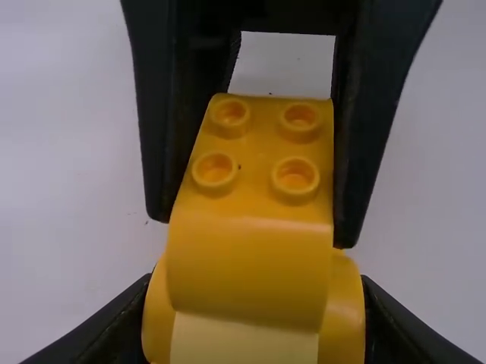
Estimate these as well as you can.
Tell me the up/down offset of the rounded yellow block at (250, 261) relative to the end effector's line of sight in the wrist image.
I'd say 3.3 cm up.

